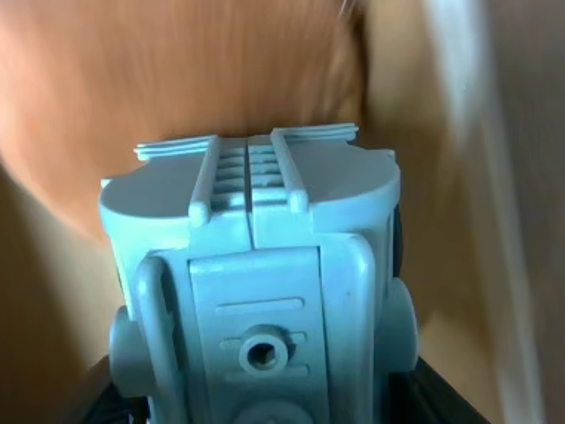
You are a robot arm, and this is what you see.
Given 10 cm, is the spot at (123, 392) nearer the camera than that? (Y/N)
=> Y
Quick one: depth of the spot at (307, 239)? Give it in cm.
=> It's 6.9 cm away.
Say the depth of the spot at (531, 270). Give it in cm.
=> Around 24.0 cm.
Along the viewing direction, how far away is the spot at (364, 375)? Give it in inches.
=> It's about 2.9 in away.
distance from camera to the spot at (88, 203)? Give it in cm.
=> It's about 12.9 cm away.
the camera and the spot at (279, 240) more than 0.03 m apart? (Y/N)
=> Y
